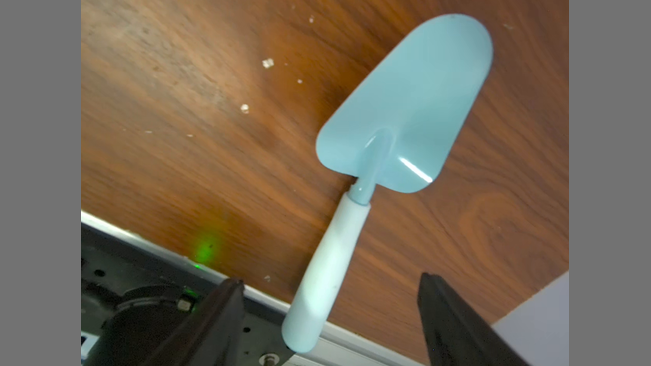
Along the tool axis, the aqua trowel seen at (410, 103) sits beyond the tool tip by 63mm.
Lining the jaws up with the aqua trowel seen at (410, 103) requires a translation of 42mm right and 46mm up.
